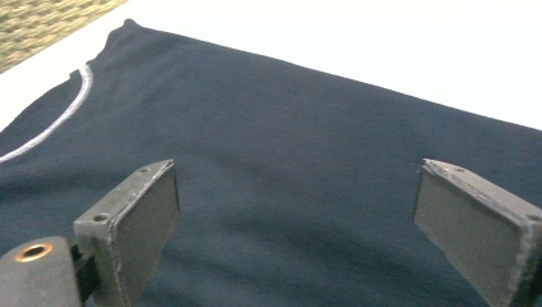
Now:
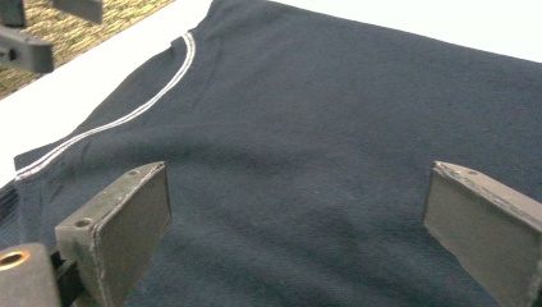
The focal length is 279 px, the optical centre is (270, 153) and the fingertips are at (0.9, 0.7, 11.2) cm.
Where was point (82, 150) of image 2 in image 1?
out of view
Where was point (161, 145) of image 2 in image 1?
[49, 174]
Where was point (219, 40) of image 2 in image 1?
[114, 70]
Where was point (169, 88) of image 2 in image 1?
[64, 120]
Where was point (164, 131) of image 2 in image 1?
[53, 161]
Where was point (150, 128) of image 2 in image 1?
[40, 160]
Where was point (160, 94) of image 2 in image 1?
[55, 125]
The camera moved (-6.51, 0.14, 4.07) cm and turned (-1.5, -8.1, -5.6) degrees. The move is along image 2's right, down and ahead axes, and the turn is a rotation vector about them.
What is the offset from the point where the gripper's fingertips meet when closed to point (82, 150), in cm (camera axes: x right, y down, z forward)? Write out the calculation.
Same point in image 1: out of view, so can't triangulate
Depth by eye ≈ 19.8 cm
Right of the camera ≈ -13.5 cm
Down from the camera ≈ -0.2 cm
Offset = (right, down, depth) − fingertips = (-13.5, -0.2, 19.8) − (0.9, 0.7, 11.2) = (-14.4, -0.9, 8.6) cm
If I closed now, would that point be between the fingertips? no
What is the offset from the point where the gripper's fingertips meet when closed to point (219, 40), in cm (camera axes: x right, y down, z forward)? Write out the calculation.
Same point in image 1: (114, 70)
Lens distortion: small
Corrected for the turn = (114, 70) rotated by (1.5, 8.1, 5.6) degrees = (170, 55)
Parallax in x = 170 − 219 = -49 px
Pixels from centre = 170 − 270 = -100 px
Depth = (focal length × move right − pixels from centre × move ahead) ÷ parallax = (279 × (-6.51) − (-100) × 4.07) ÷ (-49) = (-1816.29 − (-407)) ÷ (-49) = -1409.29 ÷ (-49) = 28.8 cm
Right of the camera = (x − centre x) × depth ÷ focal length = (219 − 270) × 28.8 ÷ 279 = -5.3 cm
Down from the camera = (y − centre y) × depth ÷ focal length = (40 − 153) × 28.8 ÷ 279 = -11.7 cm
Offset = (right, down, depth) − fingertips = (-5.3, -11.7, 28.8) − (0.9, 0.7, 11.2) = (-6.2, -12.4, 17.6) cm
If I closed now, would that point be between the fingertips? no
